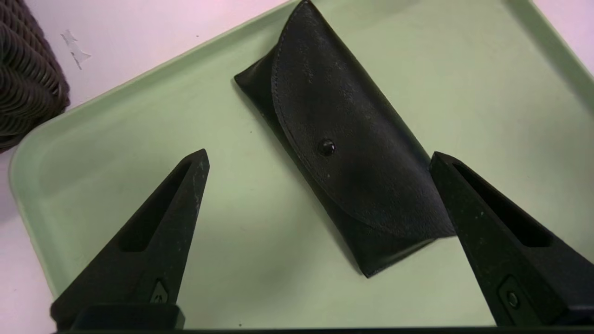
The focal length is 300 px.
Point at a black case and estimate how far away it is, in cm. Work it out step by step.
Pixel: (358, 153)
Endpoints: (279, 39), (418, 248)
Apparent span = √((418 − 279)² + (248 − 39)²) = 251 px
Real span ≈ 15.1 cm
Distance from the camera = focal length × real span / apparent span = 300 × 15.1 / 251 = 18.0 cm
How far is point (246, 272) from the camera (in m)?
0.195
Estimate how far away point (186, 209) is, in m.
0.097
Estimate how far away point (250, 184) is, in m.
0.206
